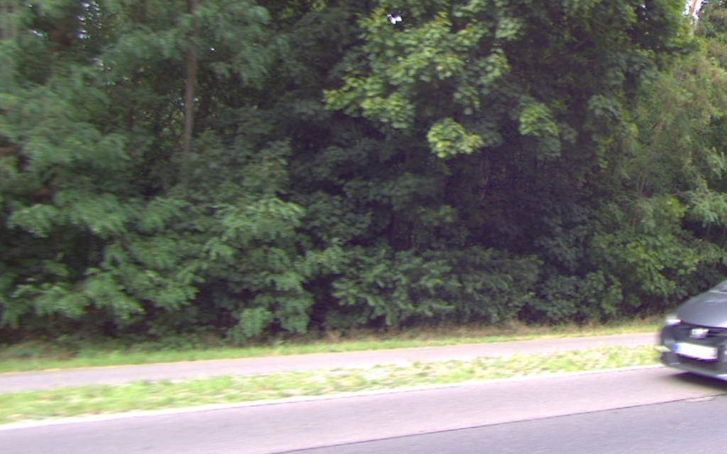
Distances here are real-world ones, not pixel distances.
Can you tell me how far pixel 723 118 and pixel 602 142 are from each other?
4917mm

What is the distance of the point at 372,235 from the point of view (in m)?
15.4

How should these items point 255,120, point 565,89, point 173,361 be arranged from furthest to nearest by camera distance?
point 565,89
point 255,120
point 173,361

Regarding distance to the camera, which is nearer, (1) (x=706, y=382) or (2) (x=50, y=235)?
(1) (x=706, y=382)

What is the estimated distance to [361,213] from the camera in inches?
581

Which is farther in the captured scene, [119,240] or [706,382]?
[119,240]

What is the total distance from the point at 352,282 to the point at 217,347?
12.3ft

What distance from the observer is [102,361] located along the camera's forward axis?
9842 millimetres

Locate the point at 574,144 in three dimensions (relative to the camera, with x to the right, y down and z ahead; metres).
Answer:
(4.48, -1.70, 14.43)

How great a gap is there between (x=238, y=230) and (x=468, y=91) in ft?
15.1

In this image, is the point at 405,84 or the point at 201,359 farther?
the point at 405,84

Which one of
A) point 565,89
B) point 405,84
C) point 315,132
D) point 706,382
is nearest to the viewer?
point 706,382

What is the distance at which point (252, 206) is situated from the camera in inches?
477

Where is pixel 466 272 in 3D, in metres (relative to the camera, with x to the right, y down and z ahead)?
(2.21, 0.94, 14.86)

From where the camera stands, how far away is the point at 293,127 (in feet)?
55.0

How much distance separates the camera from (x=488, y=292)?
15.4 m

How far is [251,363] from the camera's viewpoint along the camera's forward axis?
29.9ft

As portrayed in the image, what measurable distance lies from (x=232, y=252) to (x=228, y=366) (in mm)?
5477

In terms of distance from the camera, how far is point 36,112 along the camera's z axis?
1113 centimetres

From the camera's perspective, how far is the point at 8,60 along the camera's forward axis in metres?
12.7

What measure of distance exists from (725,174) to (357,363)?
1261cm

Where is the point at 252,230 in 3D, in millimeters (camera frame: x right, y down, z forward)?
(-1834, 68, 12489)

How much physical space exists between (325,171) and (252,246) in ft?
7.44
